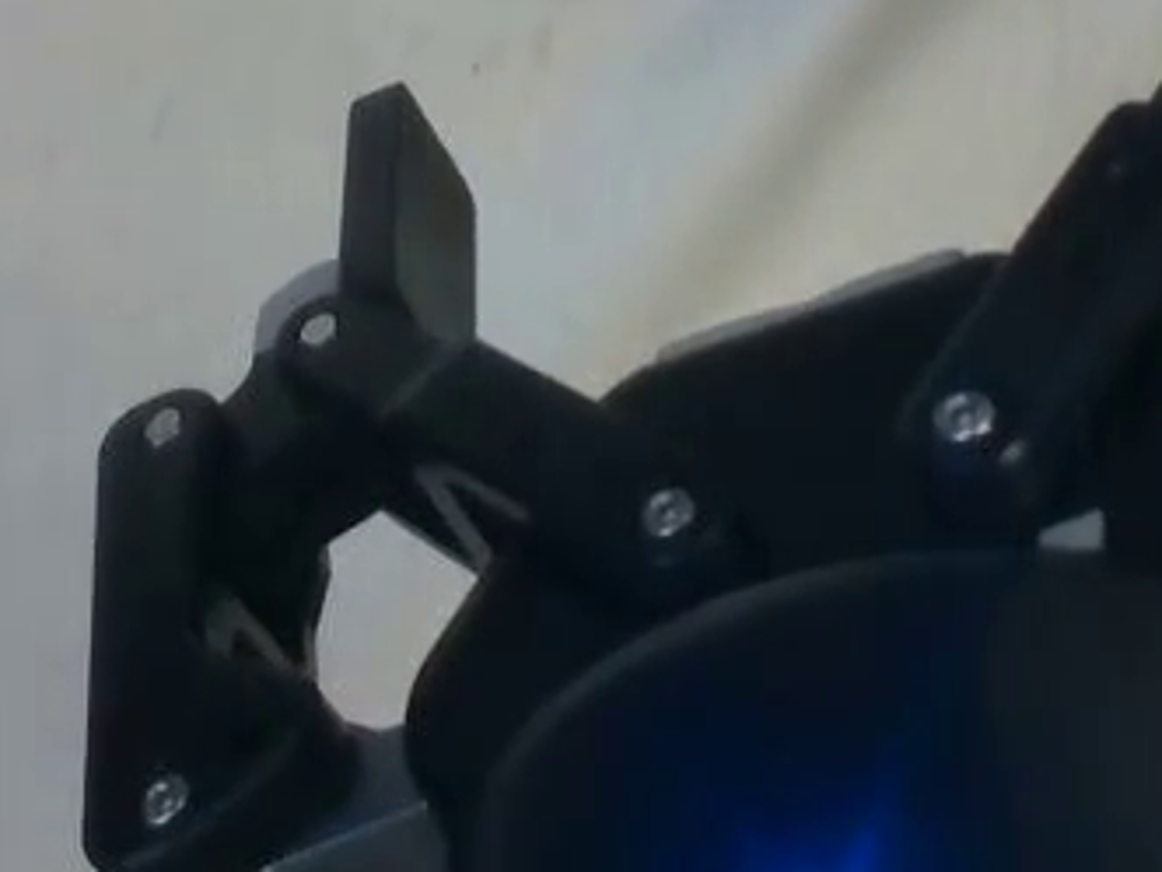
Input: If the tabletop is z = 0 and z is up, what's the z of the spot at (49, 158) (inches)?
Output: About 0.0 inches.
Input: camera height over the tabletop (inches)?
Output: About 20.4 inches.
